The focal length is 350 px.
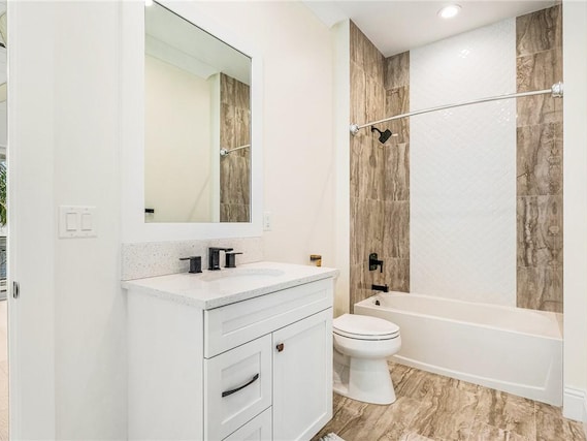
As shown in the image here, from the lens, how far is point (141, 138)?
1521 mm

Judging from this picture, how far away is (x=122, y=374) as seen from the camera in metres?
1.44

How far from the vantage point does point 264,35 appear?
7.04 feet

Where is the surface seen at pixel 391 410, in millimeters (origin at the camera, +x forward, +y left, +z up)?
(2059, -574, -1114)

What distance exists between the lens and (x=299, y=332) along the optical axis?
5.13 ft

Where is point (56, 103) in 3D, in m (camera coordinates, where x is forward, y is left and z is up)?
(1.26, 0.87, 0.43)

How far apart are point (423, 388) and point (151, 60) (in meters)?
2.49

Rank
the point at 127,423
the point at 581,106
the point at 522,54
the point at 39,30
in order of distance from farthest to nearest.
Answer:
1. the point at 522,54
2. the point at 581,106
3. the point at 127,423
4. the point at 39,30

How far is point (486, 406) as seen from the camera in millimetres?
2119

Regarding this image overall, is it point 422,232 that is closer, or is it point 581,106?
point 581,106

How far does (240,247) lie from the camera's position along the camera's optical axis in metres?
1.96

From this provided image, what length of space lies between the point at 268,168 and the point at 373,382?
148cm

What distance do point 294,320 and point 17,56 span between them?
4.68 feet

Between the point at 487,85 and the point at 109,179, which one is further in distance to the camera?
the point at 487,85

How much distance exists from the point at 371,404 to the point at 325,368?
2.01 ft

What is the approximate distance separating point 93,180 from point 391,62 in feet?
10.1

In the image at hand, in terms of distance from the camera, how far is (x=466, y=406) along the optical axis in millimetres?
2114

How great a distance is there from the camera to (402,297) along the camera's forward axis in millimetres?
3247

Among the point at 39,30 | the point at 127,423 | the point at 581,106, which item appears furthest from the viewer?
the point at 581,106

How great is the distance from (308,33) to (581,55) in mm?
1651

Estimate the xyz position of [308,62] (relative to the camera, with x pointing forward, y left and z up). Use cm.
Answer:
(251, -11, 114)

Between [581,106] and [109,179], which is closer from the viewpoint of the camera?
[109,179]

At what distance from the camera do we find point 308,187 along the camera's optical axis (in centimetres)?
251
